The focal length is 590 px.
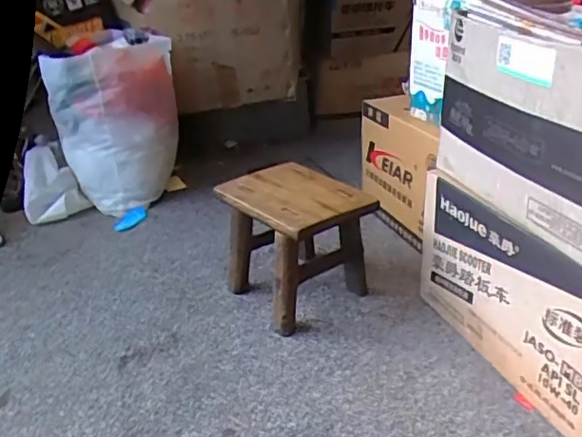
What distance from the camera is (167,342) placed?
982 mm

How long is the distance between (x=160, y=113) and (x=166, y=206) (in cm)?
23.8

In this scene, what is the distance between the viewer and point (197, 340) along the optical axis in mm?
980

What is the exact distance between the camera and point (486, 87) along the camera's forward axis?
31.14 inches

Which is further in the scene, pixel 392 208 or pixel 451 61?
pixel 392 208

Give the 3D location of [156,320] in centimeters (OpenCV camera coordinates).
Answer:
(-23.7, 18.0, 104.3)

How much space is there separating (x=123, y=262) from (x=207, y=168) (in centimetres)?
69.6

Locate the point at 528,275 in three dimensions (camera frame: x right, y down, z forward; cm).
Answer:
(30.8, 7.3, 76.7)

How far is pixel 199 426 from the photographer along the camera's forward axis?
80.4cm

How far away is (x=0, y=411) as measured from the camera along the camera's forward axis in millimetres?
850

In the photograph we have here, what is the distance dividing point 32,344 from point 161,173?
64.7 cm

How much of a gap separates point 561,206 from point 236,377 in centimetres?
51.1

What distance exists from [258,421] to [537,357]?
1.256ft

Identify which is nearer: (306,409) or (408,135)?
(306,409)

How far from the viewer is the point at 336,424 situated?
31.42 inches

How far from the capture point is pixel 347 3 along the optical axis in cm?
211.6

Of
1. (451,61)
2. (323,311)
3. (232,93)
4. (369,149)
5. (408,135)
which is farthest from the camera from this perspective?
(232,93)

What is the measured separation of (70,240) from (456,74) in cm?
93.0

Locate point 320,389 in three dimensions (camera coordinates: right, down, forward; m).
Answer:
(0.043, 0.247, 0.857)

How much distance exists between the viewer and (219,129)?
184.6 centimetres

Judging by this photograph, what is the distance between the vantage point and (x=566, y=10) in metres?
0.910

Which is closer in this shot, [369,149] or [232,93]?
[369,149]

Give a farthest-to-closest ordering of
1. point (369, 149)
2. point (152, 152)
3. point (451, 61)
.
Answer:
point (152, 152) → point (369, 149) → point (451, 61)
